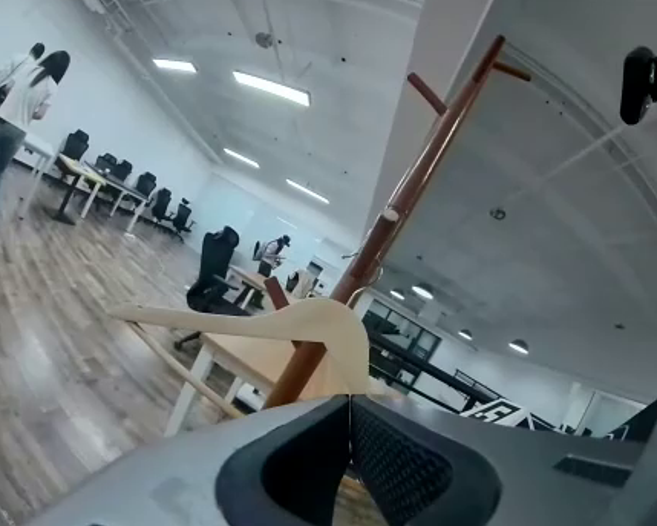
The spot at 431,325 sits 530 cm from the camera.
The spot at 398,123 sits 122 cm from the camera.
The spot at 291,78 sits 306 cm from the camera.
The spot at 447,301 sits 525 cm from the camera.
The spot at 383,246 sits 26 cm from the camera.
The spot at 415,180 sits 27 cm from the camera.
